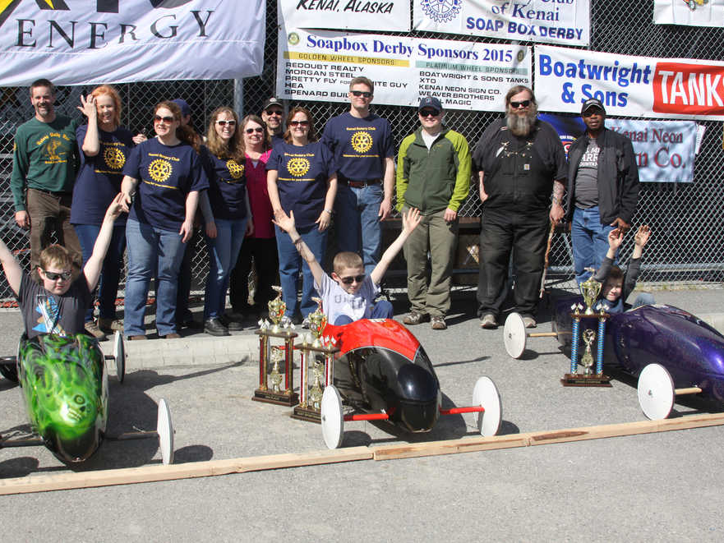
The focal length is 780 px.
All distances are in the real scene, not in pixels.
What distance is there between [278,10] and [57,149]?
120 inches

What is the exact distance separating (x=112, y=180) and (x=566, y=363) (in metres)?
4.20

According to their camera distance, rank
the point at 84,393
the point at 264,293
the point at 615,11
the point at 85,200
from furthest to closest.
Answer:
the point at 615,11, the point at 264,293, the point at 85,200, the point at 84,393

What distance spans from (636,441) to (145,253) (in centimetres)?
409

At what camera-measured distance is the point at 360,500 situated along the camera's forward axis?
3663 mm

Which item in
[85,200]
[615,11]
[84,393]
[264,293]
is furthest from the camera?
[615,11]

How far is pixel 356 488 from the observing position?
381 centimetres

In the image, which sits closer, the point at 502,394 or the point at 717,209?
the point at 502,394

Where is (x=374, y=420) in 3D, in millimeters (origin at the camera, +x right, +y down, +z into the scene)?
(76, 922, 4835)

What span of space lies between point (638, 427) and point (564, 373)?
151cm

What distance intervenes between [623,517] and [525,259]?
442 cm

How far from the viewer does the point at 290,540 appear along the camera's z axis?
3.26 meters

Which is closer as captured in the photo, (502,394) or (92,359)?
(92,359)

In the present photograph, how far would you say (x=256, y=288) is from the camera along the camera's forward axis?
793 cm

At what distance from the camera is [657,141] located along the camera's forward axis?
33.5 feet

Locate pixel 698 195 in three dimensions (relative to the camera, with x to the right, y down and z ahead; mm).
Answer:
(4838, -1089, 11339)

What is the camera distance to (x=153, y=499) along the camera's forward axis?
3.60 m

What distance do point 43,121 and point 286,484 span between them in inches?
178

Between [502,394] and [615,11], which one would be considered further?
[615,11]

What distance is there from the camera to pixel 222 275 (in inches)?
279

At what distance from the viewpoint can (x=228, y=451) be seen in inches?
172

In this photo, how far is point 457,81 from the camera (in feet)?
30.5

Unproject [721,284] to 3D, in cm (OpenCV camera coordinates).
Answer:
(477, 17, 1045)
